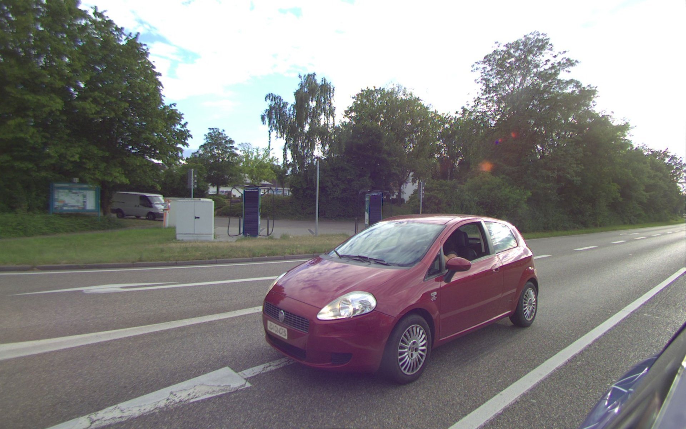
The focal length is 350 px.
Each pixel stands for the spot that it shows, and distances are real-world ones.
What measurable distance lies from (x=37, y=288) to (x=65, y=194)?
593 inches

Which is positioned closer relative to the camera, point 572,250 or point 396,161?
point 572,250

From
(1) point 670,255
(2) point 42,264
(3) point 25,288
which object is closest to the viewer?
(3) point 25,288

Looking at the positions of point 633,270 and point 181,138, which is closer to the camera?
point 633,270

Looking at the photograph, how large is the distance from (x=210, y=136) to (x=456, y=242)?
4630 centimetres

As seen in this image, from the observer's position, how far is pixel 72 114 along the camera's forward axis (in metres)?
20.0

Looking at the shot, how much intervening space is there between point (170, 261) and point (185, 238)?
233 inches

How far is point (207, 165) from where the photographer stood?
142 feet

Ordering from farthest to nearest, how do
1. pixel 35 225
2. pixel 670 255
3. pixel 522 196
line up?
pixel 522 196 > pixel 35 225 > pixel 670 255

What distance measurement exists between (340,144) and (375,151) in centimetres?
364

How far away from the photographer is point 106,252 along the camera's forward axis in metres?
10.2

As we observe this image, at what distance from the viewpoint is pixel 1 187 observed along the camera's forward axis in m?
17.0

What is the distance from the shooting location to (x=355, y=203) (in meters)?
36.3

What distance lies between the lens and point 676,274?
8721 mm

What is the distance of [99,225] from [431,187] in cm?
2008

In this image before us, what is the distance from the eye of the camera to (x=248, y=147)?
7188 cm

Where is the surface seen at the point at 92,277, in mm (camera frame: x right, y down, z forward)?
(-5275, 1377, 7602)

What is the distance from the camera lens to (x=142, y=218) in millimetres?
28669

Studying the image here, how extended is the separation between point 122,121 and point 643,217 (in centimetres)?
7274

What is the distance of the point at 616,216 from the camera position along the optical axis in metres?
46.2

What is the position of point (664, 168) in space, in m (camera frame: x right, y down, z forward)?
(67.99, -8.38, 74.09)

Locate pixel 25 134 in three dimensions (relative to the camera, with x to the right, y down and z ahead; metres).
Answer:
(-13.88, -3.23, 15.71)

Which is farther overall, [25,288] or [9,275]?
[9,275]
